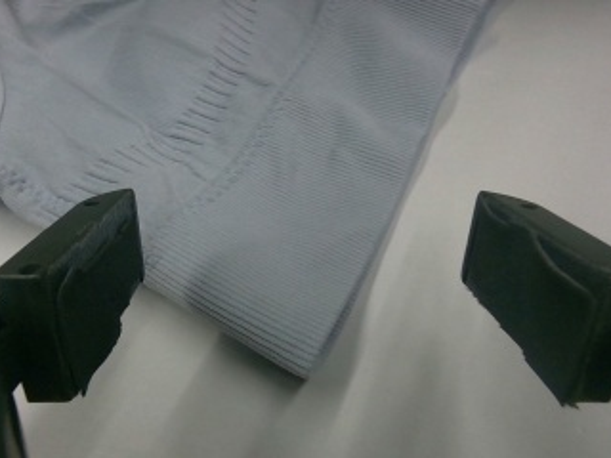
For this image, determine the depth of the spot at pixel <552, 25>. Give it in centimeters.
19.7 centimetres

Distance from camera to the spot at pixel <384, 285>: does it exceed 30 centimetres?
No

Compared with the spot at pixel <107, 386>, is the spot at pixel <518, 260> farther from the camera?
No

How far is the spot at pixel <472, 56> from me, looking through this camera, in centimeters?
18.7 centimetres

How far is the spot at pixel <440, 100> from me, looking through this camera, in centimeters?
16.9 centimetres

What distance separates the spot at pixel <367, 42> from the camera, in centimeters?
18.1 centimetres

